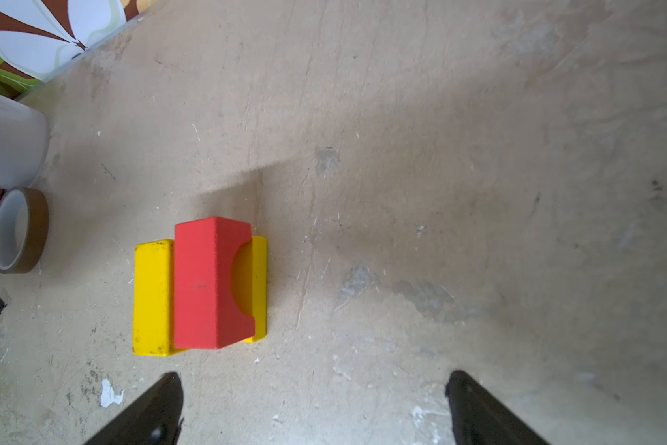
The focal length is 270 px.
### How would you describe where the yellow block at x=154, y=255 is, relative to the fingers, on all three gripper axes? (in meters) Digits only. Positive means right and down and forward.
-0.087, -0.010, +0.069

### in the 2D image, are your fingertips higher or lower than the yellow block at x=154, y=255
Lower

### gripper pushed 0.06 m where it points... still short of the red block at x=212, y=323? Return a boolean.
False

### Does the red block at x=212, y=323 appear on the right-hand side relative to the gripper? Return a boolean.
False

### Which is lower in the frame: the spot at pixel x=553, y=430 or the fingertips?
The spot at pixel x=553, y=430

